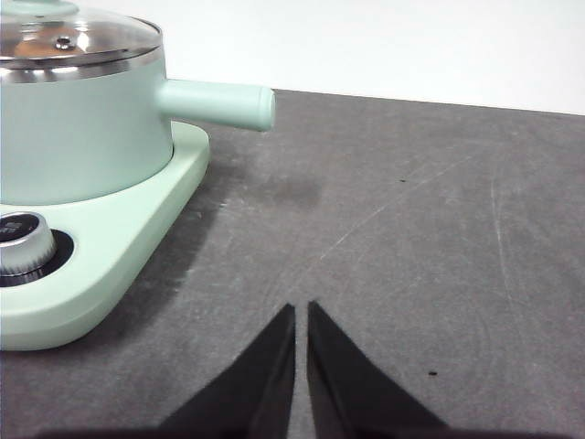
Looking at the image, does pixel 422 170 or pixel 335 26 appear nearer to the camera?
pixel 422 170

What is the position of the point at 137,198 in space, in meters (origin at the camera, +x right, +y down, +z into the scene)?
(-0.113, -0.013, 0.287)

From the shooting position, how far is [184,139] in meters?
0.369

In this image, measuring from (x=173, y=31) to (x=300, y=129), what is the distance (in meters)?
0.309

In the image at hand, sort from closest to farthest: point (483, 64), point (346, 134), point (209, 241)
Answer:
point (209, 241) → point (346, 134) → point (483, 64)

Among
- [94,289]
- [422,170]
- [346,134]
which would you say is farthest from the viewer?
[346,134]

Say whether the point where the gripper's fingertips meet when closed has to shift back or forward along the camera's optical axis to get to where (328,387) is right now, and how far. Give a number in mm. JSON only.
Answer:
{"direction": "back", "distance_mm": 40}

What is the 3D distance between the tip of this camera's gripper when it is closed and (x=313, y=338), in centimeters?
2.5

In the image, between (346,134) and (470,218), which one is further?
(346,134)

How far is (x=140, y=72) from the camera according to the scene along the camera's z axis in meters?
0.275

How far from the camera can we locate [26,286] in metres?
0.211

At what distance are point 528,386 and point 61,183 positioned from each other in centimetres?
31.5

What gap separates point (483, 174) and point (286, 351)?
0.448m

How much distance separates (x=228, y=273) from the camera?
1.027 ft

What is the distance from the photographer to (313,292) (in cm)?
30.1

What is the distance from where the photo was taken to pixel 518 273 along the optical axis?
0.329 m

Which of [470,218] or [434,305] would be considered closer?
[434,305]

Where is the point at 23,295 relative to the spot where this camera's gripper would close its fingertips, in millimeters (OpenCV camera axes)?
(-139, 9, 83)

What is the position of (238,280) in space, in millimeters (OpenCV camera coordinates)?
(-46, 46, 307)

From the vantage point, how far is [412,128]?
58.9cm

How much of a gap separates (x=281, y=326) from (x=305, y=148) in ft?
1.398

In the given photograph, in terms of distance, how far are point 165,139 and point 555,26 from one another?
0.600 metres

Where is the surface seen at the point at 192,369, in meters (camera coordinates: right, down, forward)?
(-0.063, 0.089, 0.241)

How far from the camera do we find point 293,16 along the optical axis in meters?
0.656

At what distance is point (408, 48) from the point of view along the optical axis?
0.654 metres

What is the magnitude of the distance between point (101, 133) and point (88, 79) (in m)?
0.035

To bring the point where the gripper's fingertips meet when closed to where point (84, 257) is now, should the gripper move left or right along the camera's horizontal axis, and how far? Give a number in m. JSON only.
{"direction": "left", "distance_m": 0.122}
